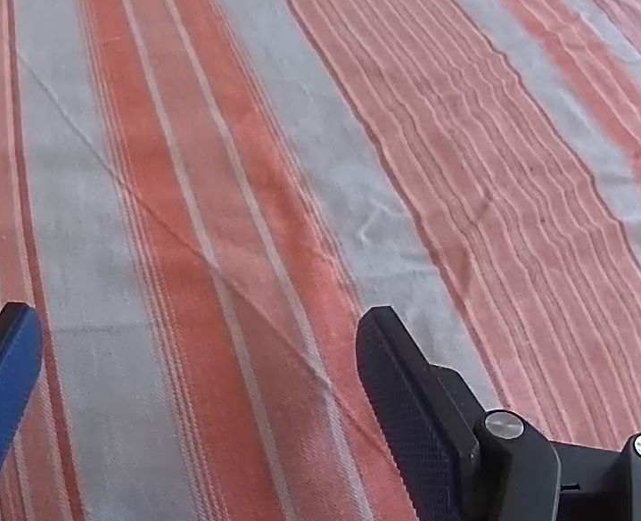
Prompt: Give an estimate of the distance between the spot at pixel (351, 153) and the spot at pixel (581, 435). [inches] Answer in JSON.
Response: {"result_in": 4.6}

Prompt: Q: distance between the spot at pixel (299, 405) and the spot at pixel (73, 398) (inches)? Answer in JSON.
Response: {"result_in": 2.2}

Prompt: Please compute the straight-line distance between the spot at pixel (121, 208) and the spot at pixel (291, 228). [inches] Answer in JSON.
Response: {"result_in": 1.9}

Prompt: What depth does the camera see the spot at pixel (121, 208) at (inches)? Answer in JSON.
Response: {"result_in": 5.8}

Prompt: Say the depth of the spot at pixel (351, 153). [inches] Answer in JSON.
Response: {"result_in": 6.9}

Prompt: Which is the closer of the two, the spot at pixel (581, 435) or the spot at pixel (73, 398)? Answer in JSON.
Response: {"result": "spot at pixel (73, 398)"}

